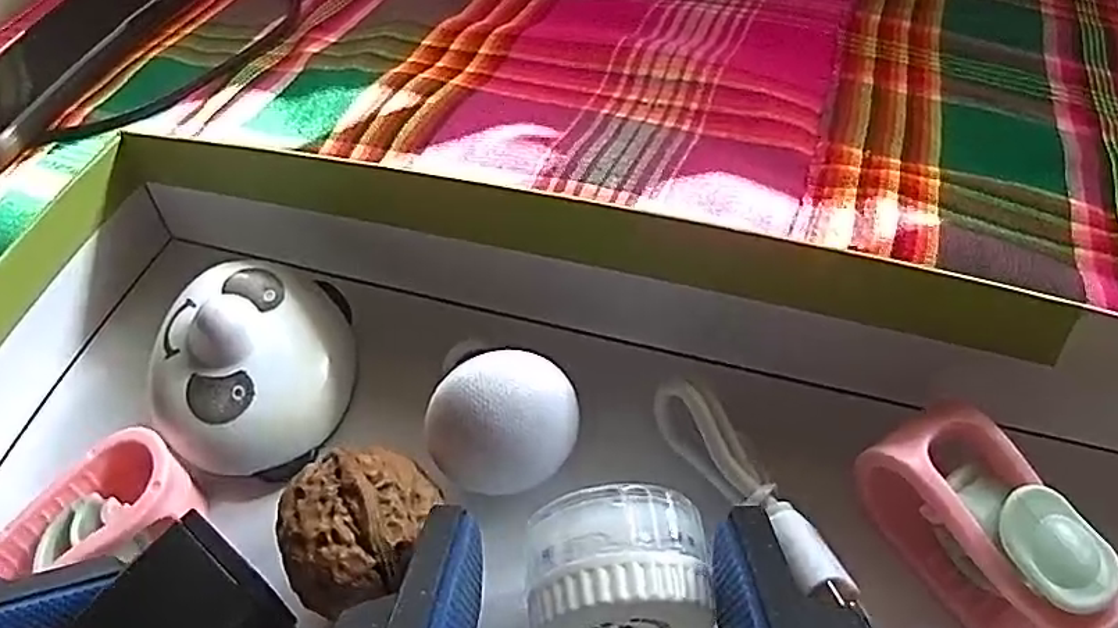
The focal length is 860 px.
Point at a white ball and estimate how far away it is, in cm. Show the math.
Pixel: (502, 421)
Edge pixels: (422, 434), (579, 410)
Size in pixels = √((579 - 422)² + (434 - 410)²) = 159 px
Real size ≈ 2.6 cm
Distance = focal length × real size / size in pixels = 860 × 2.6 / 159 = 14.1 cm
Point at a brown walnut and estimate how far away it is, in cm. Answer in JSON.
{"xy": [353, 546], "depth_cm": 12.0}
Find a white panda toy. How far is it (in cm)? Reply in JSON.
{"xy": [252, 384], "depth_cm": 14.7}
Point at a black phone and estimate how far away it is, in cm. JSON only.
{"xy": [68, 74], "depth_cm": 25.5}
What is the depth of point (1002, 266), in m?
0.178
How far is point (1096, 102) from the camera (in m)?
0.226
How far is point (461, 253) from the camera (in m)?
0.164
